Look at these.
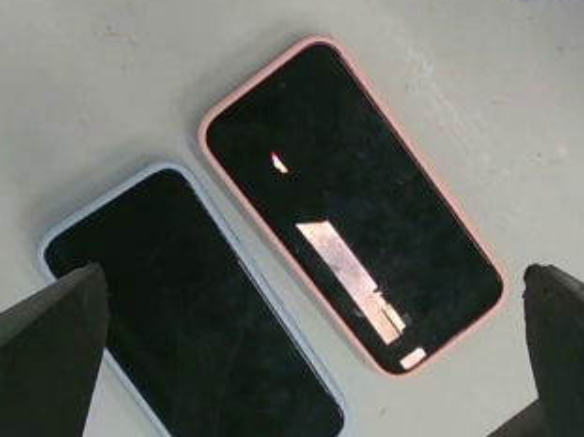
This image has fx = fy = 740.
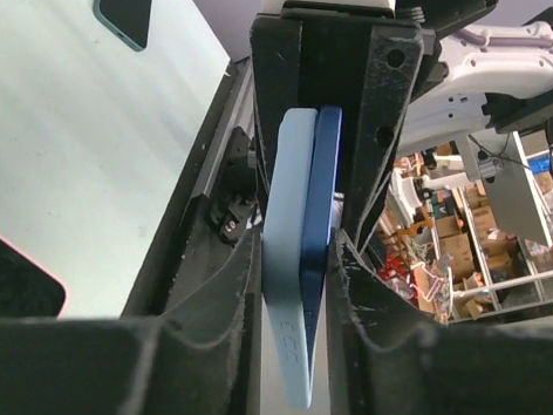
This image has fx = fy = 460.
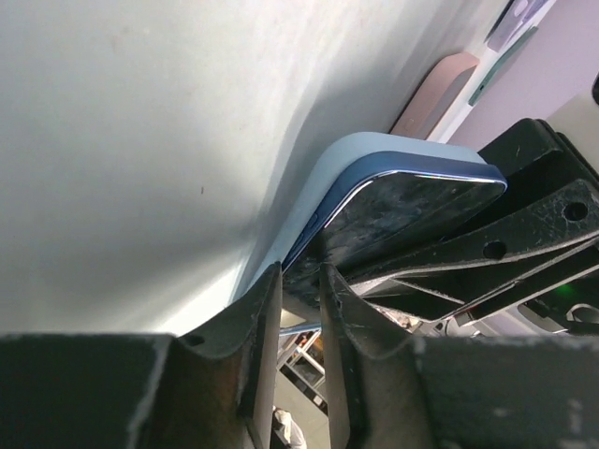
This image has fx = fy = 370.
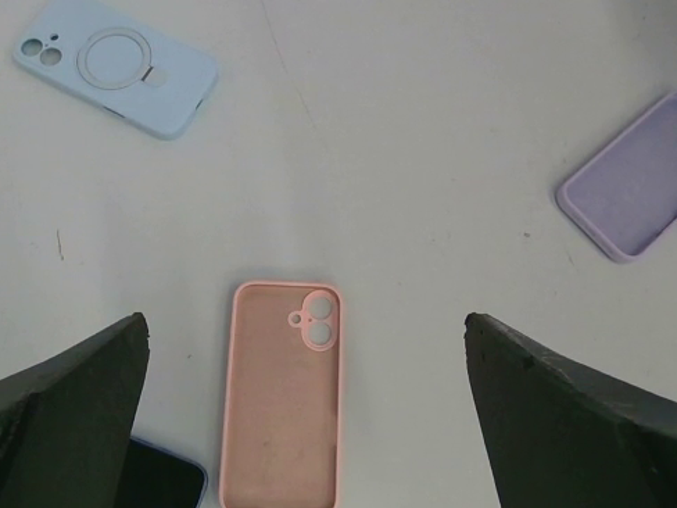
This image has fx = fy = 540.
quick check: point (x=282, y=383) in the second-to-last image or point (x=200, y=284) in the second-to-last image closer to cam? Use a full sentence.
Of point (x=282, y=383) in the second-to-last image and point (x=200, y=284) in the second-to-last image, the one in front from the camera's view is point (x=200, y=284) in the second-to-last image.
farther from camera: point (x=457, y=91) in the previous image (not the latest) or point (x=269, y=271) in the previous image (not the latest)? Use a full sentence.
Of point (x=457, y=91) in the previous image (not the latest) and point (x=269, y=271) in the previous image (not the latest), the one with the larger depth is point (x=457, y=91) in the previous image (not the latest).
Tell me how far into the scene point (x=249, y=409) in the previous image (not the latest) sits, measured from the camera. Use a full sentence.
Measured from the camera, point (x=249, y=409) in the previous image (not the latest) is 6.1 cm away.
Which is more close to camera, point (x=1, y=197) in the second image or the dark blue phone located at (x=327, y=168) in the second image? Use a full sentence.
From the camera's viewpoint, the closer of point (x=1, y=197) in the second image and the dark blue phone located at (x=327, y=168) in the second image is the dark blue phone located at (x=327, y=168) in the second image.
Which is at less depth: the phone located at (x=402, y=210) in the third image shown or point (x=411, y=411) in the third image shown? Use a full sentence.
Of the phone located at (x=402, y=210) in the third image shown and point (x=411, y=411) in the third image shown, the camera is closer to point (x=411, y=411) in the third image shown.
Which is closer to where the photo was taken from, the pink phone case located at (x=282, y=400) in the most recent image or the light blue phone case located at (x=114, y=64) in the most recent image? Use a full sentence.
For the pink phone case located at (x=282, y=400) in the most recent image versus the light blue phone case located at (x=114, y=64) in the most recent image, closer to the camera is the pink phone case.
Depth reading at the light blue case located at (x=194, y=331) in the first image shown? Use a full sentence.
The light blue case located at (x=194, y=331) in the first image shown is at a depth of 32.4 cm.
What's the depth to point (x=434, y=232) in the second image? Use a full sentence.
The camera is separated from point (x=434, y=232) in the second image by 415.9 cm.
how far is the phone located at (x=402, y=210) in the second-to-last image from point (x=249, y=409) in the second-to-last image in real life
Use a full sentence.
The direct distance between point (x=249, y=409) in the second-to-last image and the phone located at (x=402, y=210) in the second-to-last image works out to 9.5 cm.
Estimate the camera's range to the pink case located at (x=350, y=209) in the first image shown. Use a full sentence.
Measured from the camera, the pink case located at (x=350, y=209) in the first image shown is 32.2 cm away.
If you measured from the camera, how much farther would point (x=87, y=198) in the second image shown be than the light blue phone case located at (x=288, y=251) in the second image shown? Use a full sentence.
Compared with the light blue phone case located at (x=288, y=251) in the second image shown, point (x=87, y=198) in the second image shown is farther from the lens by 27.7 cm.
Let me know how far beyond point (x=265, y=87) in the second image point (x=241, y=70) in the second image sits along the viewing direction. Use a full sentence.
How much farther point (x=241, y=70) in the second image is than point (x=265, y=87) in the second image from the camera: 59.8 cm.
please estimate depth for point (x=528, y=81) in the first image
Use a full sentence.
The distance between the camera and point (x=528, y=81) in the first image comes out to 33.4 cm.
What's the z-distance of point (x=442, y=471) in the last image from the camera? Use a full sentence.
The range from the camera to point (x=442, y=471) in the last image is 35.3 cm.
